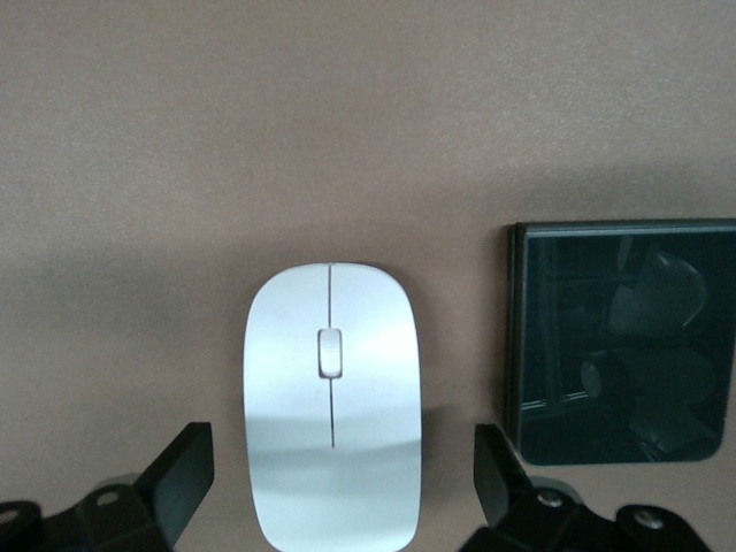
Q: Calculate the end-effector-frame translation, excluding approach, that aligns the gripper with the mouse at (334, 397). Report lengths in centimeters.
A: left: 0.1, up: 2.7
